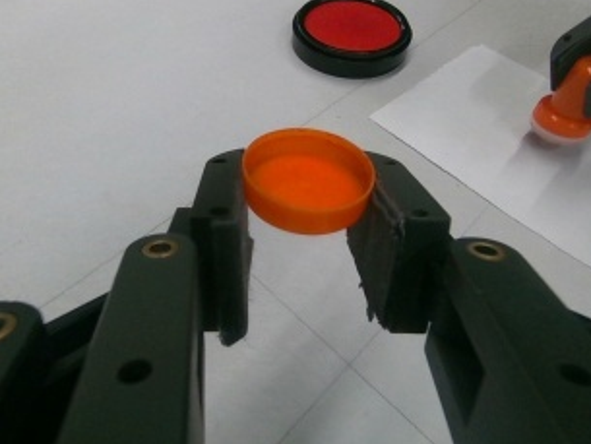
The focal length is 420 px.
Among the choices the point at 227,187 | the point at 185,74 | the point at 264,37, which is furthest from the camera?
the point at 264,37

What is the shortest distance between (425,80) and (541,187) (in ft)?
0.278

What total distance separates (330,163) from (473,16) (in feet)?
0.765

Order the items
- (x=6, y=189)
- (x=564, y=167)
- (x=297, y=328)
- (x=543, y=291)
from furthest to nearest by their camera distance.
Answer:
(x=564, y=167) > (x=6, y=189) > (x=297, y=328) > (x=543, y=291)

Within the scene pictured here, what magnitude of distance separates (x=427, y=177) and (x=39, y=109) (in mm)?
193

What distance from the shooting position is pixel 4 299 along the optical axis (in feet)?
0.472

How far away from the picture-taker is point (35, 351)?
0.189 ft

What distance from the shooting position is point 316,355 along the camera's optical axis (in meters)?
0.144

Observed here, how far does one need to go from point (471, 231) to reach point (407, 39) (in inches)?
4.78

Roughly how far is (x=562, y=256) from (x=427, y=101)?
10.1 cm

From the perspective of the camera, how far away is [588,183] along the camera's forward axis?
7.97 inches

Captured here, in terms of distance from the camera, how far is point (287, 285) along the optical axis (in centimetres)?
15.8

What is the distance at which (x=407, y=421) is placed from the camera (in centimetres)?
13.4

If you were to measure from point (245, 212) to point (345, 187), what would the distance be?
1.13 inches

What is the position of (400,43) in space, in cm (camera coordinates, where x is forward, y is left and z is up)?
(23.6, -5.7, 9.8)

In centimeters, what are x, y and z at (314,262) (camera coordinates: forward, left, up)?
(16.5, -0.7, -1.6)

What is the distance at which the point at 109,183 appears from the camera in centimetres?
18.0

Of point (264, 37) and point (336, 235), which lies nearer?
point (336, 235)

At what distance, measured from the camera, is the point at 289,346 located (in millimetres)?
145

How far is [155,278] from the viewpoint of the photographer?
68mm

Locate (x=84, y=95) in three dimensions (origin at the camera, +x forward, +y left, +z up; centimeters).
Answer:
(21.1, 11.0, 6.6)

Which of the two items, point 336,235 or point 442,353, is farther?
point 336,235

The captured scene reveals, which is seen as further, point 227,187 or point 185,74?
point 185,74
